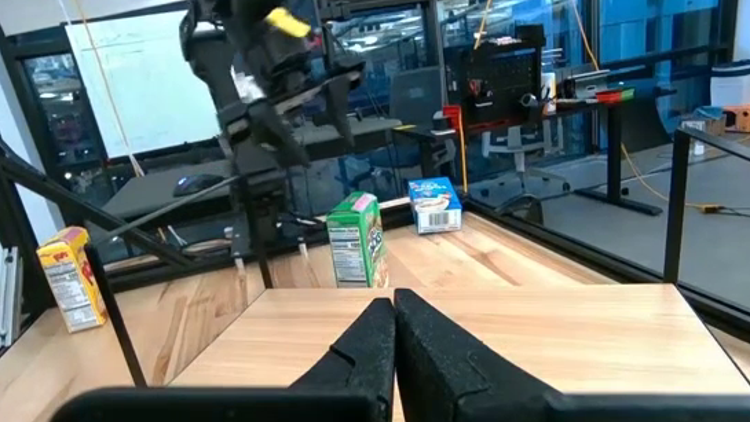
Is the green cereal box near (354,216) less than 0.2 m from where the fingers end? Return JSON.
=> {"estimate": false}
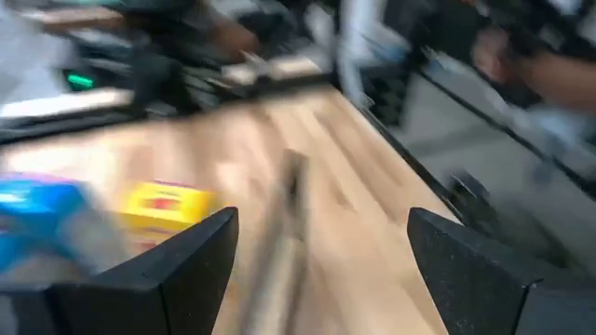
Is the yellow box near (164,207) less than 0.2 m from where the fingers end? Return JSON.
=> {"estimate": false}
